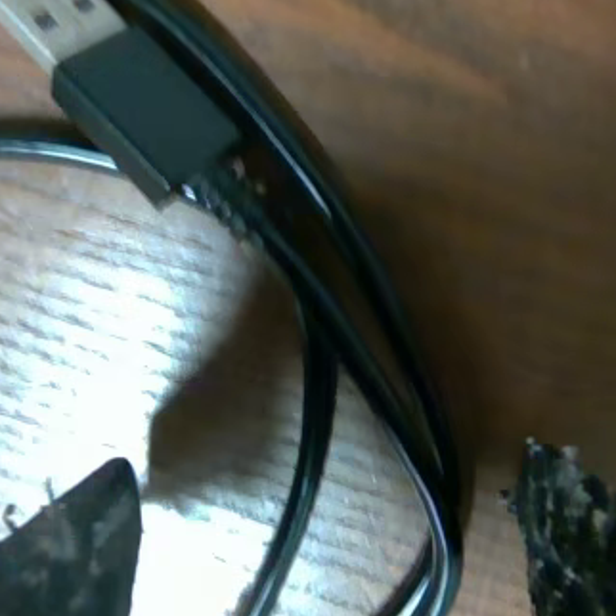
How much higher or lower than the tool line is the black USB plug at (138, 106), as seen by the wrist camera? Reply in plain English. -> The TCP, moving up or down in the tool frame to center on the black USB plug at (138, 106), needs to go 6.0 cm up.
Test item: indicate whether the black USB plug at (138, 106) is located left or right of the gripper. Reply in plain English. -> The side of the gripper that the black USB plug at (138, 106) is on is the left.
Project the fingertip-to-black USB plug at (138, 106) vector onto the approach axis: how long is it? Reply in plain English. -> For the fingertips to be even with the black USB plug at (138, 106), the arm must advance 1.3 cm.
